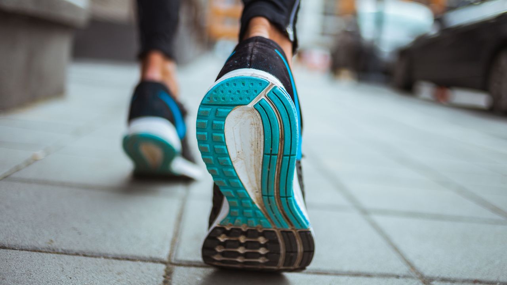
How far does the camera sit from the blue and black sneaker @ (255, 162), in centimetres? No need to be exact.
46 centimetres

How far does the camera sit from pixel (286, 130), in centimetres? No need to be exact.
45 centimetres

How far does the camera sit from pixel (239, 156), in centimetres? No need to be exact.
46 centimetres

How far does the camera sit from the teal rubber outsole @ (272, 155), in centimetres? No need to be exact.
45 centimetres

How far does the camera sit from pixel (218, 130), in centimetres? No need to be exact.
45 centimetres

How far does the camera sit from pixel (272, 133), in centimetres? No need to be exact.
45 centimetres

